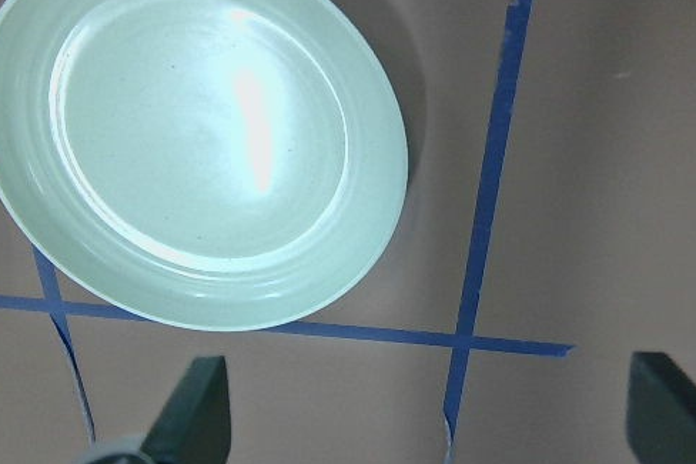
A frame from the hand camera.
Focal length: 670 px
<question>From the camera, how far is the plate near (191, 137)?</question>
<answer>0.317 m</answer>
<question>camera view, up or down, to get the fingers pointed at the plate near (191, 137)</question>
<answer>Up</answer>
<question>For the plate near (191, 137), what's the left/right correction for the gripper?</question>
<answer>Left 0.104 m</answer>
